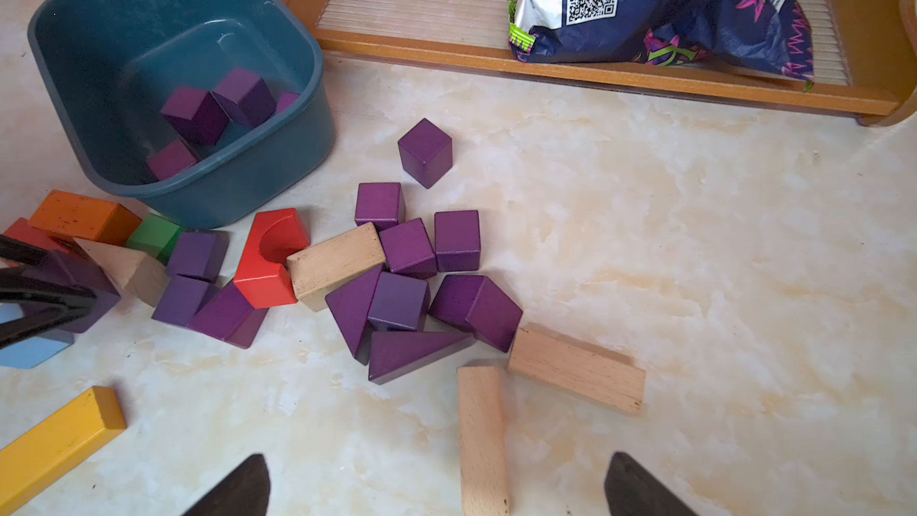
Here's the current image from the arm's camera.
(1) I need the approach-axis distance from the fingertips to the green block @ x=153, y=239.
Solution: 173 mm
(2) If the gripper moves 60 mm in the direction it points, is it still short of the purple brick @ x=470, y=305, or not?
Solution: yes
(3) If the jaws kept going straight ahead, would they pass within 43 mm of the purple brick @ x=470, y=305?
Solution: yes
(4) Left or right of the claw is the tan wooden block @ x=581, y=368?
Solution: right
(5) how far in front of the tool tip is the tan wooden block @ x=581, y=368, along the approach
Solution: 97 mm
(6) The green block @ x=153, y=239, left of the hand or right of it?
Solution: left
